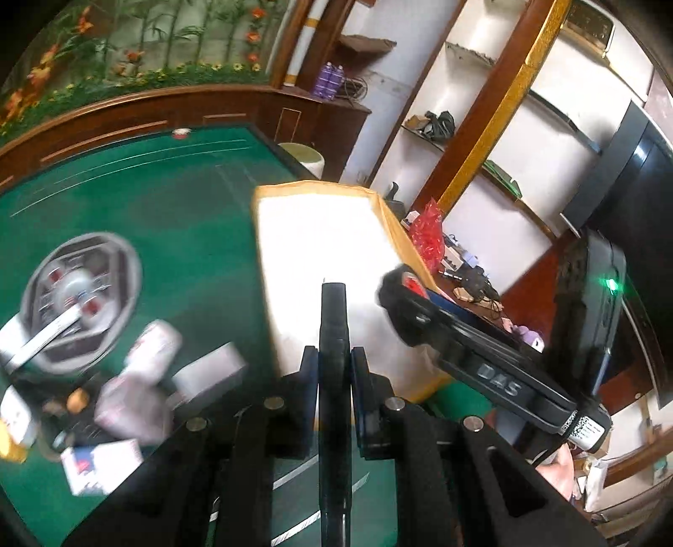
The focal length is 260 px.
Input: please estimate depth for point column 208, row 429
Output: 69 mm
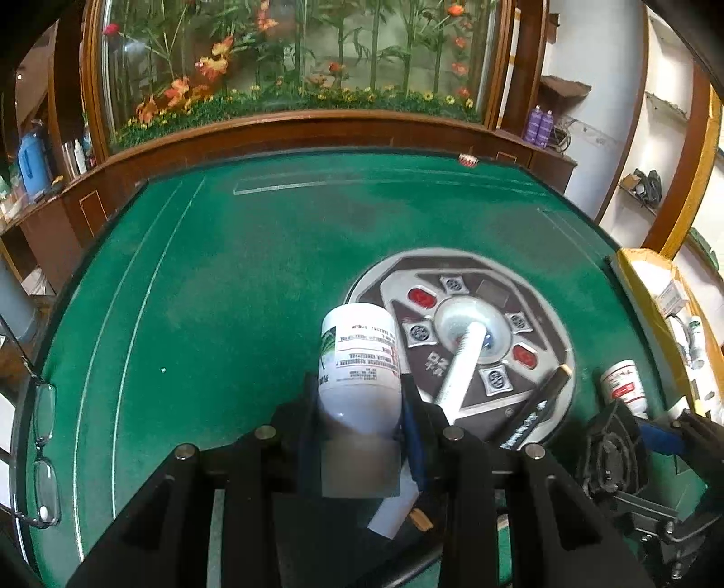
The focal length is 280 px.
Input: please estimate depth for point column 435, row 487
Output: 63 mm
